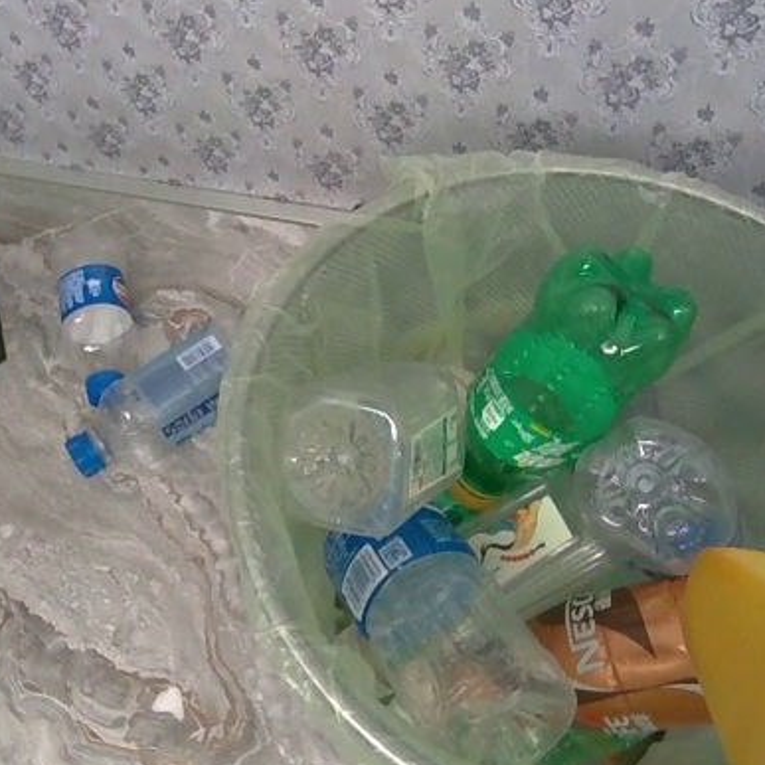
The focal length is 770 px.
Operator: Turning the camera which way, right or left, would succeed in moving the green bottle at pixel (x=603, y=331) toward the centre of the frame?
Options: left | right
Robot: right
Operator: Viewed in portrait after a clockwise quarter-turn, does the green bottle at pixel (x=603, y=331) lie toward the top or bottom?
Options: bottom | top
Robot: bottom
